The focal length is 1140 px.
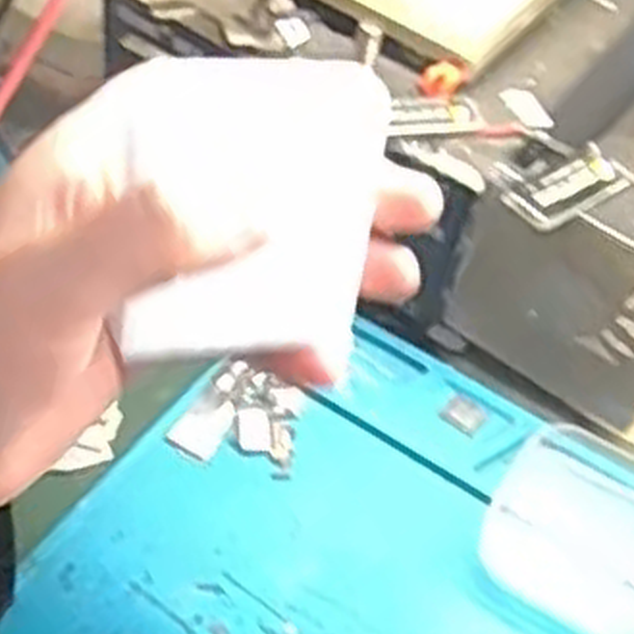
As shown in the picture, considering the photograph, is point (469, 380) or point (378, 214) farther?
point (469, 380)

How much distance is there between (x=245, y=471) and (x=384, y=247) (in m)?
0.13

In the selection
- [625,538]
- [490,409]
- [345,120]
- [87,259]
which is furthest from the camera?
[490,409]

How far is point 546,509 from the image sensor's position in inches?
15.02

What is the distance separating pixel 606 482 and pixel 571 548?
0.099 ft

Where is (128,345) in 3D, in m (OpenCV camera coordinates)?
(-0.047, 0.007, 0.279)

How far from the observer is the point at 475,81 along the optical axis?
400 millimetres

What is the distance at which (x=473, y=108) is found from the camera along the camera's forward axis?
0.39 meters

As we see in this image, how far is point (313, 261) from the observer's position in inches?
11.33

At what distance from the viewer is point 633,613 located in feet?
1.20

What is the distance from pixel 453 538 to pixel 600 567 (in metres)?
0.05

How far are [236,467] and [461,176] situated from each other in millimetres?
125

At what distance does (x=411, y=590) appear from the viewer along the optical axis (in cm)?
37.0

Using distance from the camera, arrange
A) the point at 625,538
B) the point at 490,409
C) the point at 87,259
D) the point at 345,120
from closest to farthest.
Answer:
the point at 87,259
the point at 345,120
the point at 625,538
the point at 490,409

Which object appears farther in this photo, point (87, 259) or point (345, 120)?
point (345, 120)

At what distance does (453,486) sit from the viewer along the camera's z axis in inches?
15.54

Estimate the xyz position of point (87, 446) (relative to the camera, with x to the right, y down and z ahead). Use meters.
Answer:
(-0.079, 0.044, 0.388)

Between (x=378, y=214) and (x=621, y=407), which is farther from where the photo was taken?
(x=621, y=407)

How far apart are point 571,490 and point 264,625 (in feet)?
0.37

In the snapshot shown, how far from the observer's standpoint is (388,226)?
29.3 centimetres

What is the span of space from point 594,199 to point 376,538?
132 millimetres

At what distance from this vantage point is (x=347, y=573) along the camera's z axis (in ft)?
1.22

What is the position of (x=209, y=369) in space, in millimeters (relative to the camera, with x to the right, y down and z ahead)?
(-40, 19, 417)
